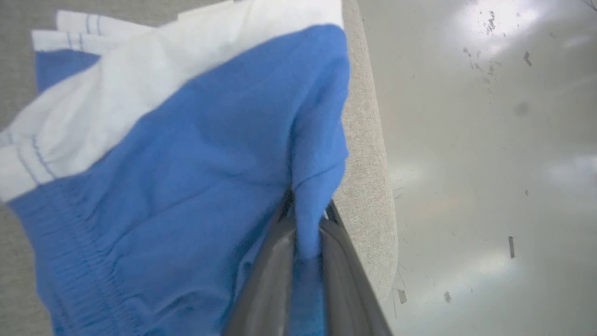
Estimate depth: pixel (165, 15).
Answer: 13.3 centimetres
